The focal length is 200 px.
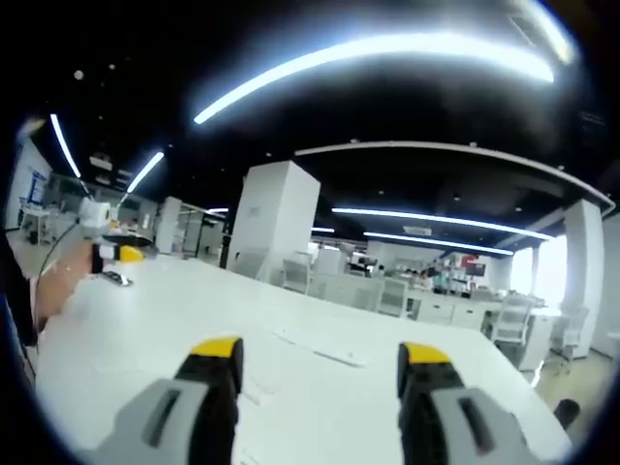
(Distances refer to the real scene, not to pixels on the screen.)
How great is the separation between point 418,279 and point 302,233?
299.5 centimetres

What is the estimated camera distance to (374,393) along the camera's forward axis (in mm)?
278

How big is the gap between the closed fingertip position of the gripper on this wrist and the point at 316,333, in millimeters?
482

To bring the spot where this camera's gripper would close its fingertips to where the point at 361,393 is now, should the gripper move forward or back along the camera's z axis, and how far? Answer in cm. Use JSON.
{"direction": "forward", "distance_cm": 15.1}

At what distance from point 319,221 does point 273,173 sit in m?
2.374

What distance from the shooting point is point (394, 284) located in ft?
6.713

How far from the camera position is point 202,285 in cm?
84.1

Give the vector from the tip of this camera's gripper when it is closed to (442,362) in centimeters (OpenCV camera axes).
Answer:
(4.8, -0.1, -5.6)

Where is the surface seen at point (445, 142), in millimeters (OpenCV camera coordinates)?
(1626, -1337, 1964)

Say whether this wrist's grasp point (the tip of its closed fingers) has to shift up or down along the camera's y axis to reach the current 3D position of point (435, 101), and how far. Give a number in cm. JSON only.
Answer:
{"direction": "up", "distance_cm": 160.7}

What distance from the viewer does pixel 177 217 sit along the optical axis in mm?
5494

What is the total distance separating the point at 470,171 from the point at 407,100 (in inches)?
62.03

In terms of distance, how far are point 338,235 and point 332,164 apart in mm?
2367

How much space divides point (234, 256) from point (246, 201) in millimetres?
1044

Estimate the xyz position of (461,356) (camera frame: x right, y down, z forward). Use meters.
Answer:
(0.427, 0.323, 0.426)

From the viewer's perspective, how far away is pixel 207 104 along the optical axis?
197.0cm

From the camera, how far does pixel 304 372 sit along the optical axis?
33.5cm

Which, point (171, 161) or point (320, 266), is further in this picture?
point (171, 161)

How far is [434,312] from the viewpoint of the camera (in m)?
1.890

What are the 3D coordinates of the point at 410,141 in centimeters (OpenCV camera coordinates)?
(118.1, -134.6, 214.1)

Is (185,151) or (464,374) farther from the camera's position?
(185,151)

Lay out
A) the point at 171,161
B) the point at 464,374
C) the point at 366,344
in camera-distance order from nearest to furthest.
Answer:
the point at 464,374, the point at 366,344, the point at 171,161

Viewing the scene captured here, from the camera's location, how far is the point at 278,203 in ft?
10.420

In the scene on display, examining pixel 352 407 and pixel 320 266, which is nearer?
pixel 352 407

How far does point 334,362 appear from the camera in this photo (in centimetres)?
39.5

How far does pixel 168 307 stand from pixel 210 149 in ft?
12.143

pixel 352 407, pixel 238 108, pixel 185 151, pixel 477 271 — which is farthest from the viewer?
pixel 477 271
